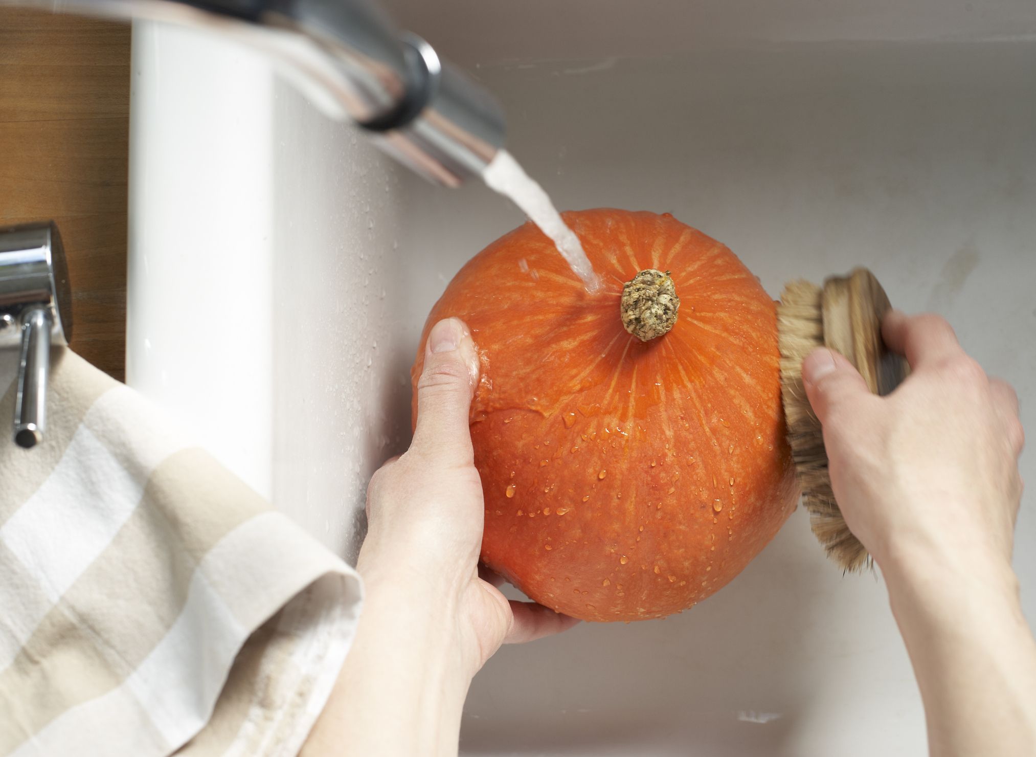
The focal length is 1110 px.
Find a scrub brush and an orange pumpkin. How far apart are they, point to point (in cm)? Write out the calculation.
Scrub brush: pixel (866, 351), depth ≈ 50.2 cm
Orange pumpkin: pixel (623, 417), depth ≈ 45.9 cm
Difference across the image ≈ 11.8 cm
Depth difference = 50.2 - 45.9 = 4.3 cm
Distance = sqrt(difference across the image^2 + depth difference^2) = sqrt(11.8^2 + 4.3^2) = 12.6 cm
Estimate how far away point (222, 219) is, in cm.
44.2
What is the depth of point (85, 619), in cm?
41.3
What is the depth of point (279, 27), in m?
0.272
